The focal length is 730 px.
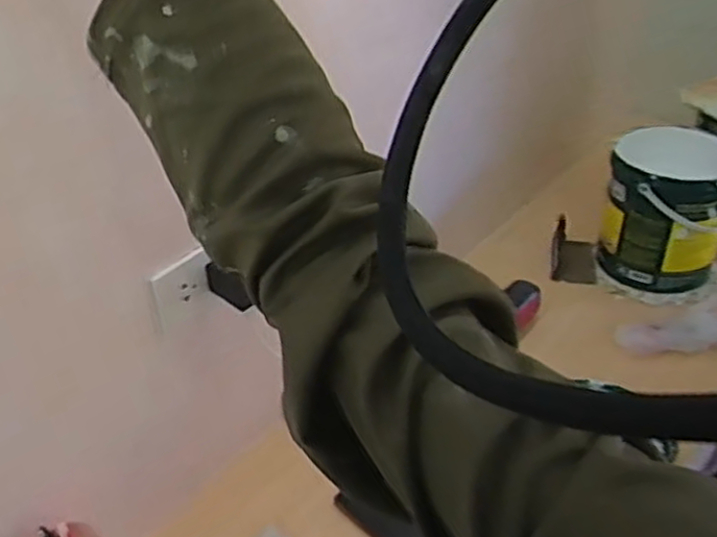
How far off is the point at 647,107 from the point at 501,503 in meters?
1.15

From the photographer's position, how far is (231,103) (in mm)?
317

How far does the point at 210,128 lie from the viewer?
32.3 centimetres

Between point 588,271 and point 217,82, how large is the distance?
1008 millimetres

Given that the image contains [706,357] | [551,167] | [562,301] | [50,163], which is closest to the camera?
[50,163]

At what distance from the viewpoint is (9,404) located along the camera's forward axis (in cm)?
67.7

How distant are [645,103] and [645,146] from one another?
16.8cm

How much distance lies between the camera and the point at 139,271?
0.69 metres

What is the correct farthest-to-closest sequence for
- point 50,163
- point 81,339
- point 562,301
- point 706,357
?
point 562,301
point 706,357
point 81,339
point 50,163

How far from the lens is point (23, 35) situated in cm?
52.4

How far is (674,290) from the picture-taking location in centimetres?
115.4

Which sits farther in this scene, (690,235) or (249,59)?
(690,235)

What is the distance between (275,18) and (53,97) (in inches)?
12.58

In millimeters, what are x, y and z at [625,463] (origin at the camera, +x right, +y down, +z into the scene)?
(88, 65, 264)

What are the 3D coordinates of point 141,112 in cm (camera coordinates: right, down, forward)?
(-10.6, -7.7, 34.4)

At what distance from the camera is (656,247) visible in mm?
1108

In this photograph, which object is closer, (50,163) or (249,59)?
(249,59)

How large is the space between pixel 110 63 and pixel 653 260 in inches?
37.70

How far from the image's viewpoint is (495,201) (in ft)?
4.70

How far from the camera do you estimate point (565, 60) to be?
4.383 ft

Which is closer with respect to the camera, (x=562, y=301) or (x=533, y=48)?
(x=562, y=301)

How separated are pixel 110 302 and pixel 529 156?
89.6cm

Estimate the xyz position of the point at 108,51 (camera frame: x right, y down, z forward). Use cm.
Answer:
(-12.0, -10.4, 33.3)
